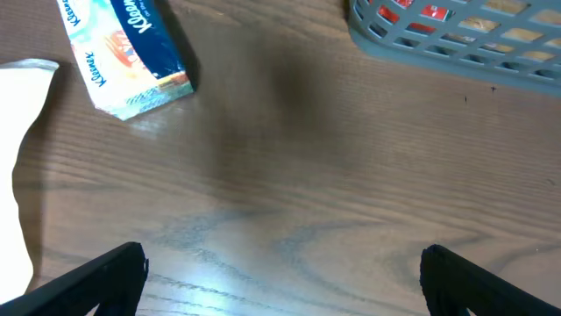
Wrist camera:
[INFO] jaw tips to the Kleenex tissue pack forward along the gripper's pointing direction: 16.0 cm
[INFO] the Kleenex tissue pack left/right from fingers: left by 11.8 cm
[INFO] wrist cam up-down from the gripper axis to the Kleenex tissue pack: up by 3.9 cm
